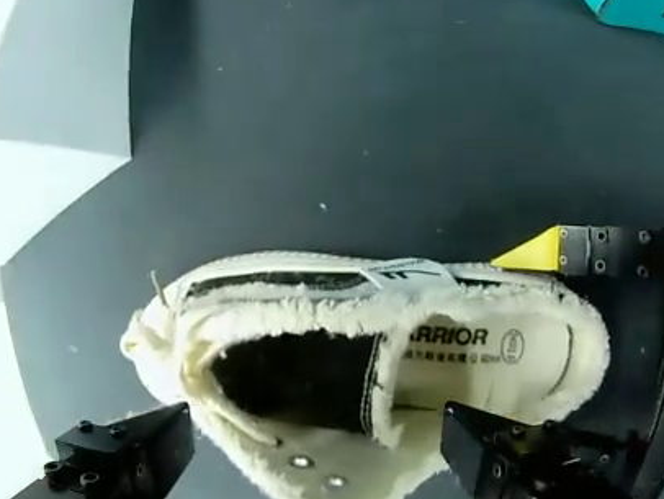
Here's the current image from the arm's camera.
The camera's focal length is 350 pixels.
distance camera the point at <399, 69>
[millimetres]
186 mm
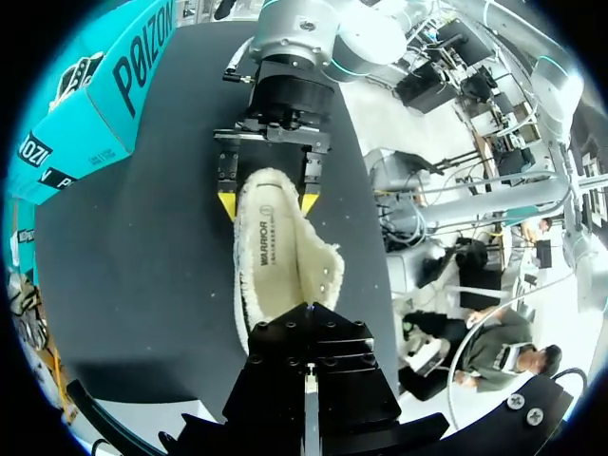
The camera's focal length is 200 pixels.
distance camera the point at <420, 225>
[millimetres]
964 mm
